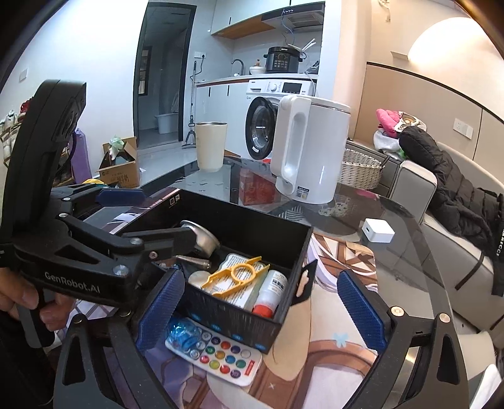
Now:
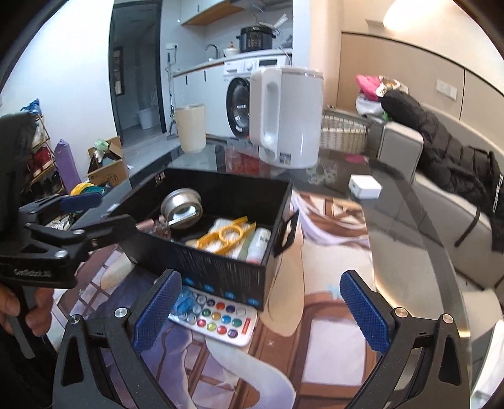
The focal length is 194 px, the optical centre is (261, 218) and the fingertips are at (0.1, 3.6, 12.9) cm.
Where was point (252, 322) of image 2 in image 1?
[255, 365]
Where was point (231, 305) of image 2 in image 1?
[237, 345]
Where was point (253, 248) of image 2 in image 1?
[265, 291]
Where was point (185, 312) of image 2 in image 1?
[188, 348]
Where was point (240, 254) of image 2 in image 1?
[251, 295]
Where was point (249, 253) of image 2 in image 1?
[260, 296]
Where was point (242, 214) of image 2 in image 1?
[256, 252]
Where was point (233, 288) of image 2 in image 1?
[243, 333]
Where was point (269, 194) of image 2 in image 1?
[288, 237]
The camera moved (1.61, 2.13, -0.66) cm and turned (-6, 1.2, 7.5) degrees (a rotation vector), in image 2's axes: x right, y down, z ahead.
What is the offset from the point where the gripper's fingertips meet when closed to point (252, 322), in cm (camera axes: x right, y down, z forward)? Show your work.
Same point in image 1: (255, 365)
Lens distortion: too large to triangulate
Estimated depth ≈ 15.0 cm
Right of the camera ≈ -0.8 cm
Down from the camera ≈ 9.1 cm
Offset = (right, down, depth) - fingertips = (-0.8, 9.1, 15.0) - (0.1, 3.6, 12.9) = (-0.9, 5.5, 2.1) cm
Between the fingers? no
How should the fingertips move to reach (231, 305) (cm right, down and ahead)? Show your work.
Same point in image 1: (237, 345)
Lens distortion: too large to triangulate
Estimated depth ≈ 16.3 cm
Right of the camera ≈ -2.7 cm
Down from the camera ≈ 8.0 cm
Offset = (right, down, depth) - fingertips = (-2.7, 8.0, 16.3) - (0.1, 3.6, 12.9) = (-2.8, 4.4, 3.4) cm
Between the fingers? no
